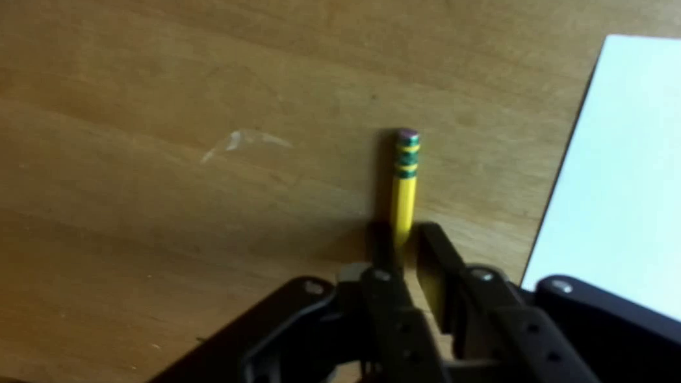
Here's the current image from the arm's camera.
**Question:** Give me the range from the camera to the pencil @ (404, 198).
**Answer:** Roughly 0.158 m from the viewpoint.

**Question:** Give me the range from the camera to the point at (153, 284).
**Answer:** Roughly 0.195 m from the viewpoint.

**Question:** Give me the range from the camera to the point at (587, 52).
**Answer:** Roughly 0.136 m from the viewpoint.

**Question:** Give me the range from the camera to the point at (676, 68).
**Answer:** Roughly 0.136 m from the viewpoint.

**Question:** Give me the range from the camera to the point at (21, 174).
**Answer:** Roughly 0.174 m from the viewpoint.

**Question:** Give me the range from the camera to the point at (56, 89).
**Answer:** Roughly 0.156 m from the viewpoint.

